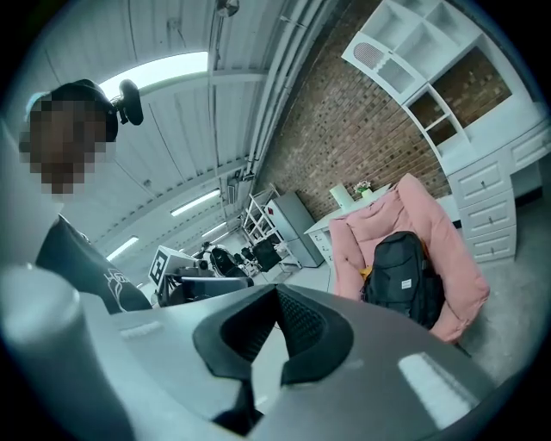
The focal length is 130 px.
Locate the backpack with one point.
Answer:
(401, 275)

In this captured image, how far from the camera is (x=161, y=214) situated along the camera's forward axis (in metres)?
2.608

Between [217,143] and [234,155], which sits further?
[234,155]

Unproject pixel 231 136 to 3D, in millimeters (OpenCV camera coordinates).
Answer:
(-827, -1588, 2132)

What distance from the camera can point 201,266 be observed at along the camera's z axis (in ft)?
0.743

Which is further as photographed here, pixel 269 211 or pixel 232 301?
pixel 269 211

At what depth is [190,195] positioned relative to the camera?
2.857 m

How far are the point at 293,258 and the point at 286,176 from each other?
1.780 m

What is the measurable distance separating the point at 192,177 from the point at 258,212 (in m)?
1.880

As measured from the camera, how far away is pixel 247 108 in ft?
5.685

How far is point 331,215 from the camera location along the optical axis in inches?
73.29

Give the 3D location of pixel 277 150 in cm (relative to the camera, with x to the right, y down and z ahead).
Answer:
(5.2, -138.8, 237.6)

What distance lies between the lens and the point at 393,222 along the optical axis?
1.951 ft

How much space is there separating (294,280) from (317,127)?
2604 mm

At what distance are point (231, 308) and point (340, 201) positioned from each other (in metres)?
1.687

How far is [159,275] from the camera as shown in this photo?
16.3 centimetres

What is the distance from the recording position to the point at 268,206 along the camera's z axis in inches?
99.43

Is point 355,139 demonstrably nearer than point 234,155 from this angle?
Yes
